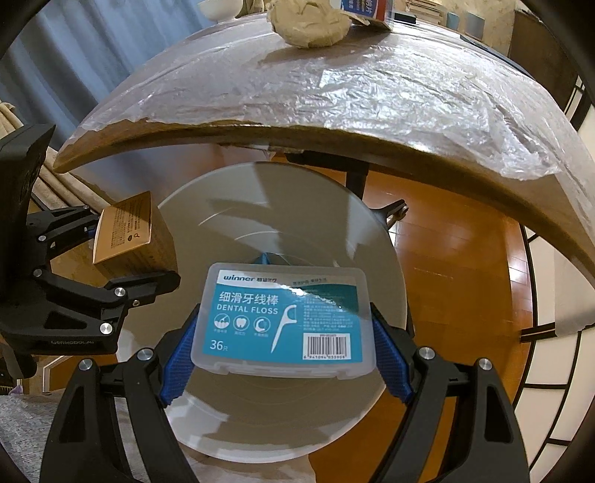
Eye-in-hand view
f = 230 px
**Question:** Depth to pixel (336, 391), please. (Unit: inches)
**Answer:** Approx. 6.0 inches

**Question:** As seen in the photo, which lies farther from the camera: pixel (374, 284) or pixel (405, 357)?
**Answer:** Pixel (374, 284)

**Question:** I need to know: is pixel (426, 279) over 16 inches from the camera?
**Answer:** Yes

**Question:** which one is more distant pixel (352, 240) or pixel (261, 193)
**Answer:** Pixel (261, 193)

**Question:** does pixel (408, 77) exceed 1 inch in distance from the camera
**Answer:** Yes

